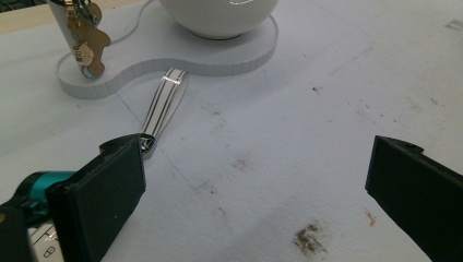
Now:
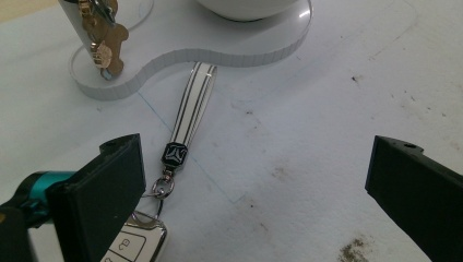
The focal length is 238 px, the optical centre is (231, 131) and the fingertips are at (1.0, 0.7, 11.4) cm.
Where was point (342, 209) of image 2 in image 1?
[298, 197]
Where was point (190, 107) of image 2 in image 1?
[160, 105]
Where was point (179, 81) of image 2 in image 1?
[155, 86]
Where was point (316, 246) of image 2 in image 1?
[271, 229]
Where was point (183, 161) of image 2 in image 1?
[150, 150]
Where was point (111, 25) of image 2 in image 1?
[94, 28]
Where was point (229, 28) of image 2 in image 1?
[203, 44]
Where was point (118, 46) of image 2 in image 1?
[100, 50]
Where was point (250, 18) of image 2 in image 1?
[222, 35]
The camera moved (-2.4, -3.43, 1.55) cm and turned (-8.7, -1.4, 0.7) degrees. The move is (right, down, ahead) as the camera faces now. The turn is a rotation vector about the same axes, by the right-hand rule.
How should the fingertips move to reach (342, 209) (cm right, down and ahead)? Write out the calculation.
Same point in image 1: (298, 197)
Lens distortion: small
Corrected for the turn = (298, 197) rotated by (8.7, 1.4, -0.7) degrees = (303, 159)
Shift in y = 159 - 209 = -50 px
Pixels from centre = 159 - 131 = 28 px
Depth = (focal length * move down - pixels from centre * move ahead) / shift = (238 * (-3.43) - 28 * 1.55) / (-50) = (-816.34 - 43.4) / (-50) = -859.74 / (-50) = 17.2 cm
Right of the camera = (x - centre x) * depth / focal length = (342 - 231) * 17.2 / 238 = 8.0 cm
Down from the camera = (y - centre y) * depth / focal length = (209 - 131) * 17.2 / 238 = 5.6 cm
From the fingertips = (right, down, depth) - fingertips = (8.0, 5.6, 17.2) - (1.0, 0.7, 11.4) = (7.0, 4.9, 5.8) cm
Between the fingers? no
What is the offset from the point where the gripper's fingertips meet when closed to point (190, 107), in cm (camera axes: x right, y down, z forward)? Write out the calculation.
Same point in image 1: (160, 105)
Lens distortion: small
Corrected for the turn = (160, 105) rotated by (8.7, 1.4, -0.7) degrees = (164, 69)
Shift in y = 69 - 107 = -38 px
Pixels from centre = 69 - 131 = -62 px
Depth = (focal length * move down - pixels from centre * move ahead) / shift = (238 * (-3.43) - (-62) * 1.55) / (-38) = (-816.34 - (-96.1)) / (-38) = -720.24 / (-38) = 19.0 cm
Right of the camera = (x - centre x) * depth / focal length = (190 - 231) * 19.0 / 238 = -3.3 cm
Down from the camera = (y - centre y) * depth / focal length = (107 - 131) * 19.0 / 238 = -1.9 cm
From the fingertips = (right, down, depth) - fingertips = (-3.3, -1.9, 19.0) - (1.0, 0.7, 11.4) = (-4.3, -2.6, 7.6) cm
Between the fingers? no
